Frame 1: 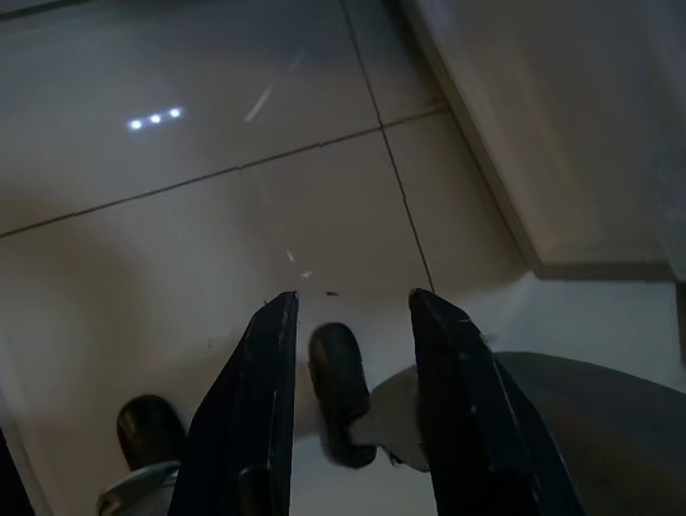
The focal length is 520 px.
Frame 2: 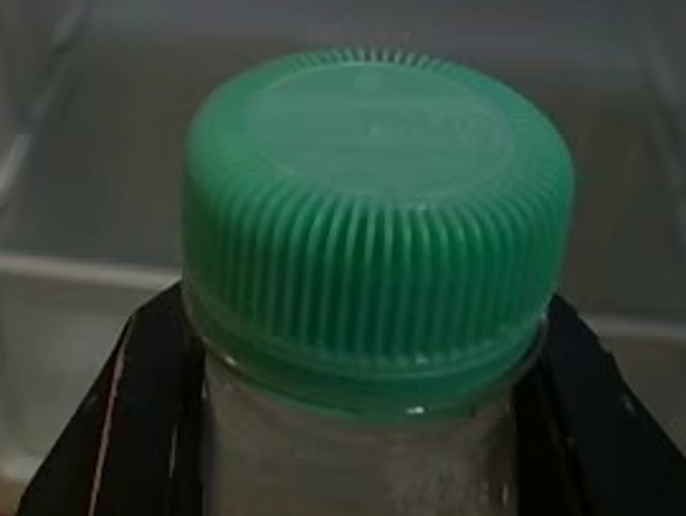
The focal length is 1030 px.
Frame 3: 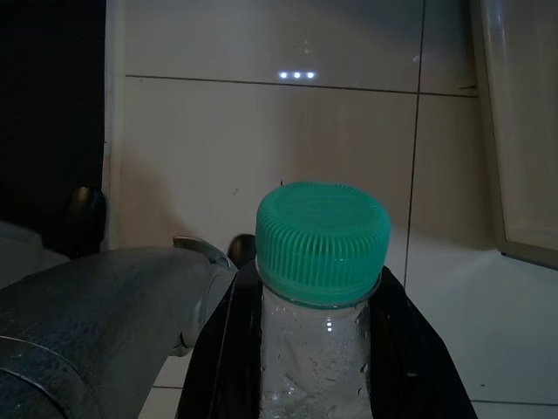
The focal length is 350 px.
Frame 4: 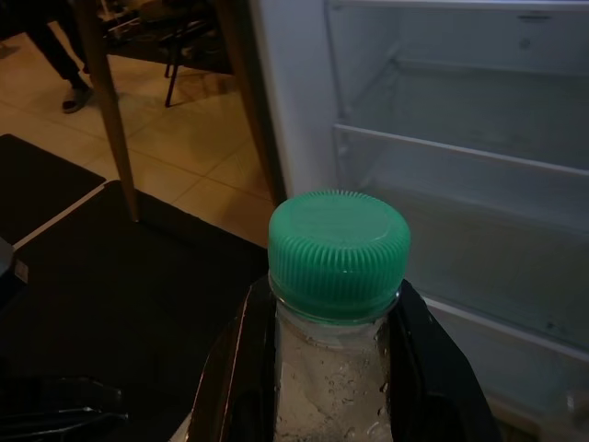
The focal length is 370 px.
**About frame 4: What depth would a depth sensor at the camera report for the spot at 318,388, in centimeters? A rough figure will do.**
Close to 9 cm.

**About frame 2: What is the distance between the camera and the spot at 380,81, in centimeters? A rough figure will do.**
Estimated at 8 cm.

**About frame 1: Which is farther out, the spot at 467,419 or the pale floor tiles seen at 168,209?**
It's the pale floor tiles seen at 168,209.

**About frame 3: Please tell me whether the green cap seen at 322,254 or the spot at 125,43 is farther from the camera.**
The spot at 125,43 is the farther one.

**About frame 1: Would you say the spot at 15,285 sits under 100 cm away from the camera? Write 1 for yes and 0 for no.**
1

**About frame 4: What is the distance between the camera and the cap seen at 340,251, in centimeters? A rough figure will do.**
The cap seen at 340,251 sits about 7 cm away.

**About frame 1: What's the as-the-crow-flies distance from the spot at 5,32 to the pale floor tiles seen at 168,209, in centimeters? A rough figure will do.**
They're about 27 cm apart.

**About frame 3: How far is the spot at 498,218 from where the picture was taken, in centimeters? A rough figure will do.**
Maybe 58 cm.

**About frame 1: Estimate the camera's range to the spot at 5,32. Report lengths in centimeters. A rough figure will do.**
It's about 59 cm away.

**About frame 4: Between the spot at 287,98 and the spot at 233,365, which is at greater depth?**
My answer is the spot at 287,98.

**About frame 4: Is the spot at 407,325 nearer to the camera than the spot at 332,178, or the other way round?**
The spot at 407,325 is the nearer one.

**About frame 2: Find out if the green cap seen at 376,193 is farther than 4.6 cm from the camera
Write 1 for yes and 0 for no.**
1

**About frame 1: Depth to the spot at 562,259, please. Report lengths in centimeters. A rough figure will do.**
71 cm, roughly.

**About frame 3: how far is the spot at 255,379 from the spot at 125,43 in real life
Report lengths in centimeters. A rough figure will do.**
About 73 cm.

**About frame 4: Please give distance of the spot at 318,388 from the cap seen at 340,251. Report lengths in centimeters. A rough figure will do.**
approx 5 cm

